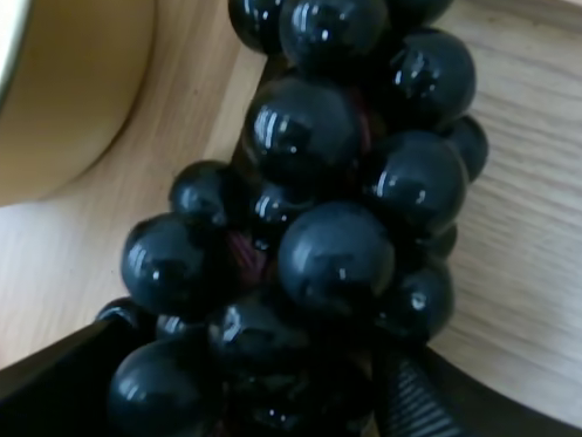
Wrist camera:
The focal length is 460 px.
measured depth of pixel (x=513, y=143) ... 11.2 centimeters
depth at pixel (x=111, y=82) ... 13.0 centimeters
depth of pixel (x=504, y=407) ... 7.0 centimeters
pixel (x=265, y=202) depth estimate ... 9.2 centimeters
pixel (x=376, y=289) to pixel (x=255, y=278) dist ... 2.9 centimeters
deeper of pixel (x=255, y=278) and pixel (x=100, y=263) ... Pixel (x=100, y=263)
